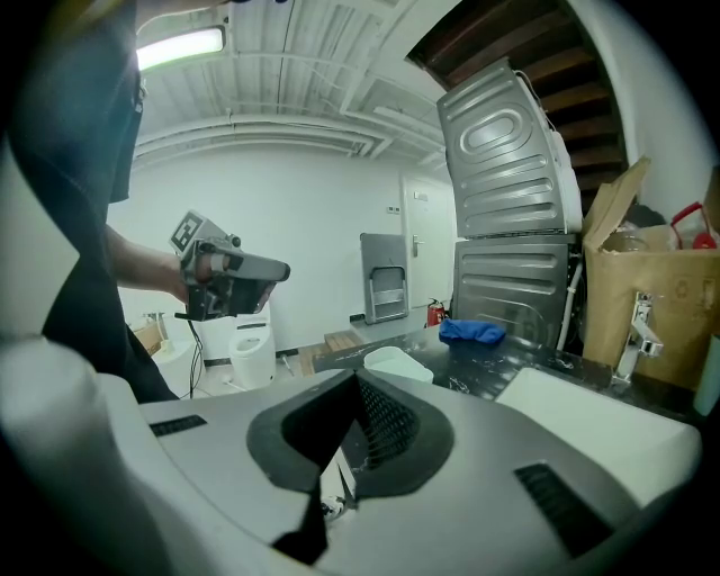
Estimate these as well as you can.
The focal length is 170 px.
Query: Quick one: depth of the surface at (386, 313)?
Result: 2.16 meters.
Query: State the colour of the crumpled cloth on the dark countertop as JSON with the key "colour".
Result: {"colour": "blue"}
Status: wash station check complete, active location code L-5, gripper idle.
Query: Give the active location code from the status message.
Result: Location code L-5
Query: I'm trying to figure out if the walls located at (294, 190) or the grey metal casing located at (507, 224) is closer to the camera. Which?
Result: The grey metal casing.
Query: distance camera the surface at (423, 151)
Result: 2.12 meters.
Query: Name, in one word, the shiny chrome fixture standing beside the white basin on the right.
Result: Faucet
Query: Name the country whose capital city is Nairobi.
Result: Kenya
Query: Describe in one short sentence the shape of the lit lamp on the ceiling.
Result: The lamp is a long, narrow rectangle.
